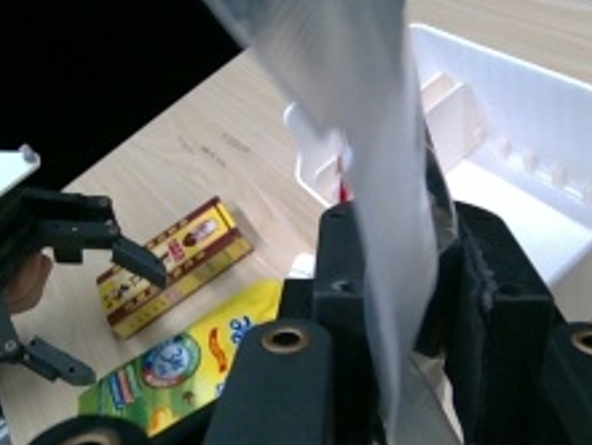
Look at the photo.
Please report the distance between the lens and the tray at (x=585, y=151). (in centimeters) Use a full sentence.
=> From where the picture was taken, the tray at (x=585, y=151) is about 34.2 cm away.
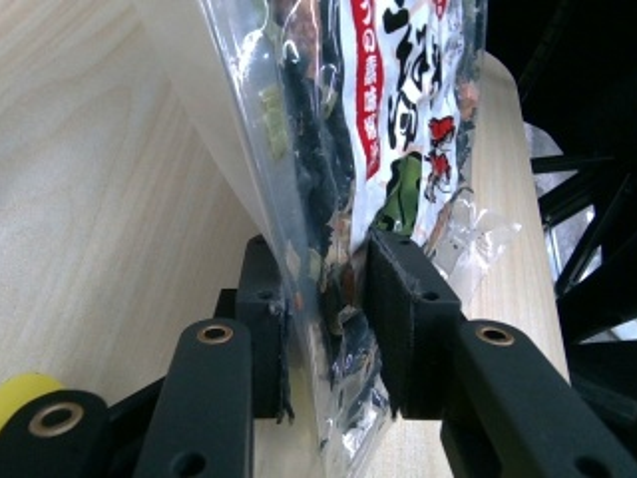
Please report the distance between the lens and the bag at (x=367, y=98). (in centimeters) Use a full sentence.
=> From where the picture was taken, the bag at (x=367, y=98) is about 9.7 cm away.
